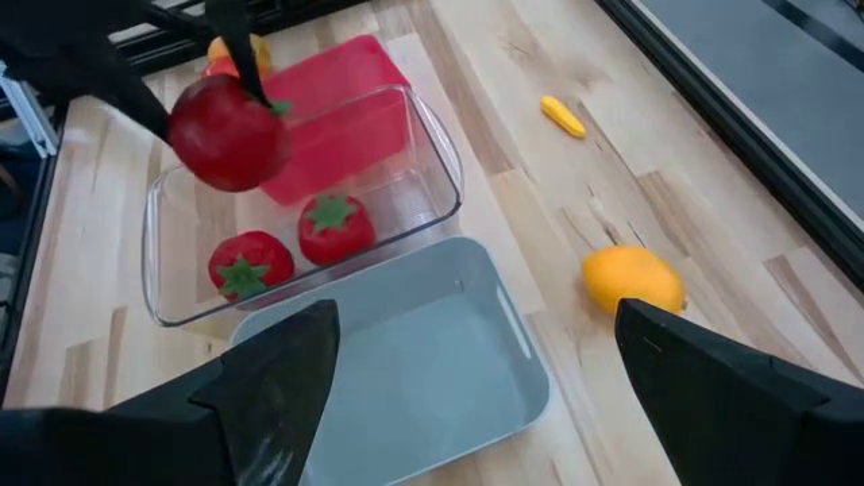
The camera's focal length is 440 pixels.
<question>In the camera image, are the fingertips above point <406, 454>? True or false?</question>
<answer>True.</answer>
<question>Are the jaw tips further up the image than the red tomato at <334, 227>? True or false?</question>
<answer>False.</answer>
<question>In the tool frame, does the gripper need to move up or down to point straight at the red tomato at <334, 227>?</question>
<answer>To aim directly at the red tomato at <334, 227>, the end effector must shift, in its own frame, down.</answer>
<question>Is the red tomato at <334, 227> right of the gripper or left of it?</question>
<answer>Measured against the claw, the red tomato at <334, 227> lies left.</answer>
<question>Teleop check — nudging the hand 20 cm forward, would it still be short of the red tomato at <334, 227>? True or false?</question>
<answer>true</answer>
